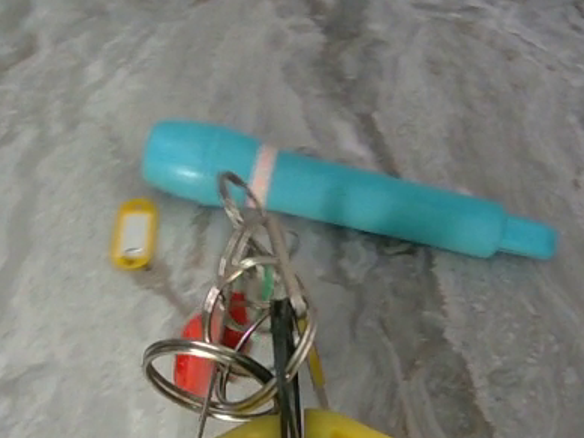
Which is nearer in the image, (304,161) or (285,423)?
(285,423)

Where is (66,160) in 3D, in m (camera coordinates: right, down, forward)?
(-0.136, -0.035, 0.353)

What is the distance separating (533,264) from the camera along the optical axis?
1.130 ft

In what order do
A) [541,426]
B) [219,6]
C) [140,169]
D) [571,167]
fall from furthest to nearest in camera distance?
[219,6]
[571,167]
[140,169]
[541,426]

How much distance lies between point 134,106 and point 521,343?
27.7 centimetres

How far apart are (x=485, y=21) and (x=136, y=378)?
0.407 metres

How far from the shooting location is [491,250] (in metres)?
0.326

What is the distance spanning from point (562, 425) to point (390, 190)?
0.476 ft

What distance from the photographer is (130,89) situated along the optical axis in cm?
39.7

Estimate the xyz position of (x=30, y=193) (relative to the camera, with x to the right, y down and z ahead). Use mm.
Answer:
(-150, -15, 335)

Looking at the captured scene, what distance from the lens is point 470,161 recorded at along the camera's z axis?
0.392 metres

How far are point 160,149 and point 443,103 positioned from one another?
21.6 centimetres

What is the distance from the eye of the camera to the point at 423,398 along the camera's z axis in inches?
11.25

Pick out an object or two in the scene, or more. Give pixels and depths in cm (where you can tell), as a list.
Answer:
- red tag [191,372]
- teal tube [331,196]: 32.0 cm
- keyring [234,313]
- small yellow tag [134,234]: 32.1 cm

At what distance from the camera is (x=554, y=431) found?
0.282 metres

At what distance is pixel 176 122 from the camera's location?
32.5 cm

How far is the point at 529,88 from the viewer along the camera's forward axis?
45.0 cm

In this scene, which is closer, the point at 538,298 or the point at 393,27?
the point at 538,298
